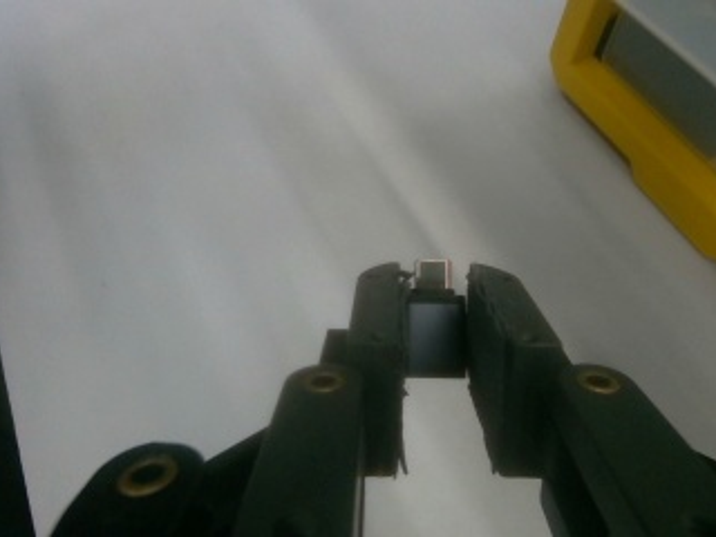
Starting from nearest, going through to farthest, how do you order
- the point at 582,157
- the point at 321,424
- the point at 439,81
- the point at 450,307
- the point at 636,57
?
the point at 321,424 < the point at 450,307 < the point at 636,57 < the point at 582,157 < the point at 439,81

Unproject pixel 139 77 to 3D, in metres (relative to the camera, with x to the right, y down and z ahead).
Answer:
(-0.120, -0.106, 0.275)

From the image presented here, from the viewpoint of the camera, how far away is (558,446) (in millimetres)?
67

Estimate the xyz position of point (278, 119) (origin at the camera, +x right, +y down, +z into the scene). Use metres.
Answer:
(-0.041, -0.078, 0.257)

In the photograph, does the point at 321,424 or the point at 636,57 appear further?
the point at 636,57

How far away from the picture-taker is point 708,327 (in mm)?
195

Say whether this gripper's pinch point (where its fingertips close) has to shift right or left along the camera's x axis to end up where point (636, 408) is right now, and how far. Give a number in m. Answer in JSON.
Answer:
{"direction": "right", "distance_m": 0.020}

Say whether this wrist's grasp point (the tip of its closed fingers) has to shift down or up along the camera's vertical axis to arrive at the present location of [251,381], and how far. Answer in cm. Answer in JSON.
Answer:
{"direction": "down", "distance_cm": 3.9}

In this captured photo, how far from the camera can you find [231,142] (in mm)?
252

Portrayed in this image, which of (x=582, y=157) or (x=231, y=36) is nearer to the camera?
(x=582, y=157)

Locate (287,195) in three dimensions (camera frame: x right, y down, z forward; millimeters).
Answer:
(-33, -35, 236)

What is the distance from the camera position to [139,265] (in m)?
0.225

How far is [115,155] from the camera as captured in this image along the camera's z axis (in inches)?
9.94

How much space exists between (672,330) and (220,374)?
18.9 centimetres

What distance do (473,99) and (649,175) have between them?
0.096 meters

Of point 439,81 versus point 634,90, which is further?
point 439,81

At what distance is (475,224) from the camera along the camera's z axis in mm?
223

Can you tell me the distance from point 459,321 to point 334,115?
0.626ft

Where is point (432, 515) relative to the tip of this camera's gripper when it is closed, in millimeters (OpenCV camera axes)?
(11, 82, 61)

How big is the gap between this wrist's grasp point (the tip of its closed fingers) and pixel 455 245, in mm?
112

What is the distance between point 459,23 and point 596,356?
204 mm

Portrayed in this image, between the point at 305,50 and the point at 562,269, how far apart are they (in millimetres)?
186

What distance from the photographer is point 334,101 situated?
26.0 cm

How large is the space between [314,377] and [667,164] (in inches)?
8.10

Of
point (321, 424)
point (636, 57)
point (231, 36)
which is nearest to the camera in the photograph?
point (321, 424)

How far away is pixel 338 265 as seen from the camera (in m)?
0.218

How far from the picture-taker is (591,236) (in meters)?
0.217
